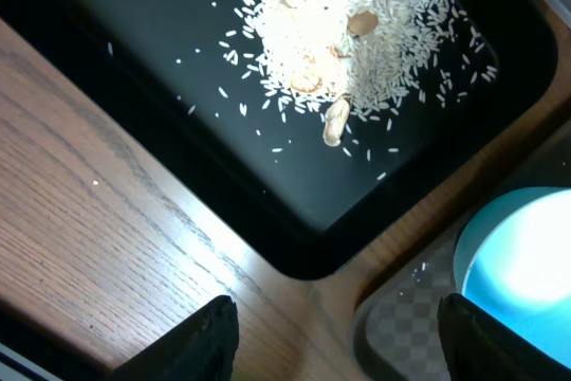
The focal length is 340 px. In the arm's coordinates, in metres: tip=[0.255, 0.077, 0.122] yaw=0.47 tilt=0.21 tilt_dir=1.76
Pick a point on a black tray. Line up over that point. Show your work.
Black tray: at (308, 206)
Spot straight below the gripper: (322, 192)
Offset right in the image ~ -0.009 m
Offset up in the image ~ -0.010 m
Image right, in the arm's axes = (cos(yaw), sin(yaw)) = (cos(0.47), sin(0.47)) = (0.892, 0.453)
Image up, in the arm's axes = (-sin(yaw), cos(yaw)) = (-0.453, 0.892)
Move = offset right * image right + offset up * image up = -0.009 * (0.892, 0.453) + (-0.010) * (-0.453, 0.892) = (-0.003, -0.013) m
New position = tip + move = (0.255, 0.077) + (-0.003, -0.013) = (0.252, 0.064) m
Length of the move = sqrt((-0.003)**2 + (-0.013)**2) = 0.013 m
Lined up already (within 0.02 m)? 0.013 < 0.02, so yes
